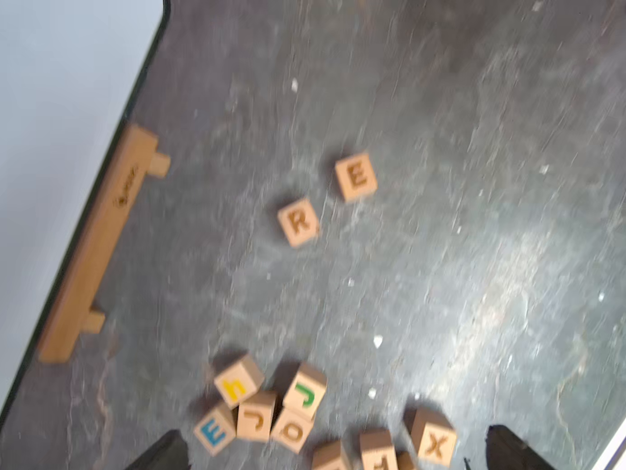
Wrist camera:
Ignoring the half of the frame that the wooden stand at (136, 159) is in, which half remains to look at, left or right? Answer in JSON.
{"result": "right"}

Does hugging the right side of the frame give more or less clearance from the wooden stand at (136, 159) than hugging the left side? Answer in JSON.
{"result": "more"}

